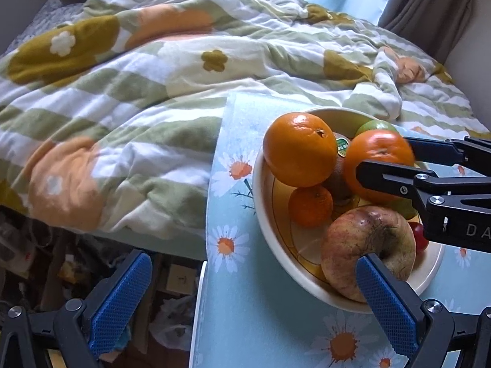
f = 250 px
I'm wondering whether the orange seen at <299, 145> is less wide than 2.8cm. (yes/no) -> No.
Compare the orange seen at <299, 145> with the green apple seen at <375, 121>: which one is closer to the camera? -> The orange.
